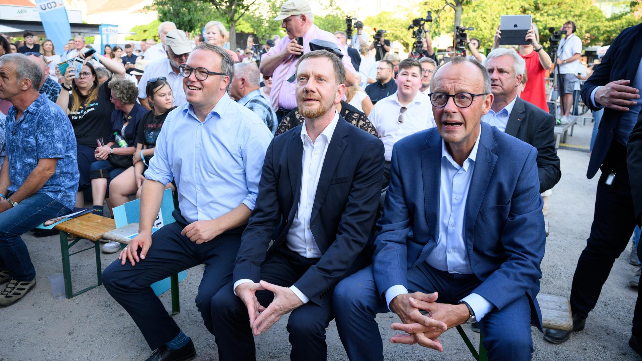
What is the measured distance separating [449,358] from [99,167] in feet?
13.2

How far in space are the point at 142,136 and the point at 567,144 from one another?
8330mm

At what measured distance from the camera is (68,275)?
3.49 meters

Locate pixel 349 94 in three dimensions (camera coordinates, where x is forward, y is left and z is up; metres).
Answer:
(4.91, -0.31, 0.93)

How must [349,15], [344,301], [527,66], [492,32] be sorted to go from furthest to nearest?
1. [492,32]
2. [349,15]
3. [527,66]
4. [344,301]

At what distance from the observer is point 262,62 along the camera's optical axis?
4.42 m

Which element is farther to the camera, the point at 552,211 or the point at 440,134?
the point at 552,211

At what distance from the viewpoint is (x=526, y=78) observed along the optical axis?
3588 millimetres

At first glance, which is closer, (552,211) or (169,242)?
(169,242)

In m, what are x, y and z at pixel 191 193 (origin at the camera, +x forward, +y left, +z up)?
(2.80, 0.79, -0.08)

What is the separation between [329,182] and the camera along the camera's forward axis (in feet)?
7.73

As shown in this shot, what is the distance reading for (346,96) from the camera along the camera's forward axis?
486 cm

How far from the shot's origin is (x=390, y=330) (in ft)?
10.1

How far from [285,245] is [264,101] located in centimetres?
205

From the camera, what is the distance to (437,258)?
229 centimetres

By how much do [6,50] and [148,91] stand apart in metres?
3.01

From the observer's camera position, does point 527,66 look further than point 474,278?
Yes

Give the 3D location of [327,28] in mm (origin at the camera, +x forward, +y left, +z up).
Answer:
(45312, -681, 15100)

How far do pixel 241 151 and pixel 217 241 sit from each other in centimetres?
56

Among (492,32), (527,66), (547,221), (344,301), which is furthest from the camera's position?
(492,32)

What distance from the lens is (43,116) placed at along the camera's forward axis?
3.52 m

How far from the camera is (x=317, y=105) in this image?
2.44 m

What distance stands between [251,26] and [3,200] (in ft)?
119
